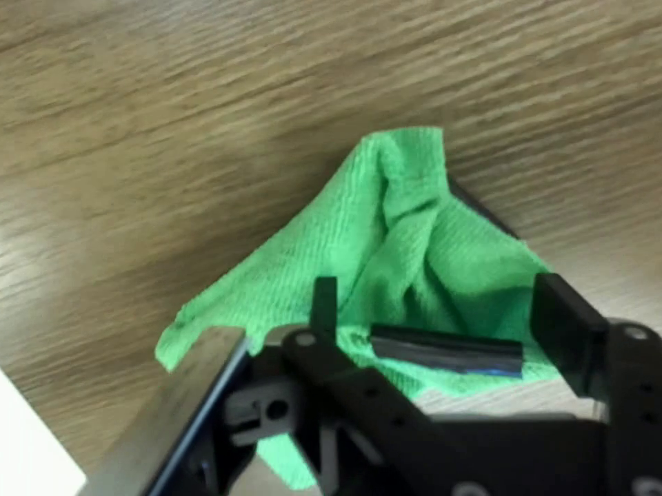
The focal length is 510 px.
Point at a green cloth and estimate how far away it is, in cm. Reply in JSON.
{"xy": [308, 262], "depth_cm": 16.5}
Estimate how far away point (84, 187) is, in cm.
18.6
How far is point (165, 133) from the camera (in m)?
0.181
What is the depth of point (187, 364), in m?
0.109
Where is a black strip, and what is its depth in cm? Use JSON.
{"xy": [447, 350], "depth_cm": 15.4}
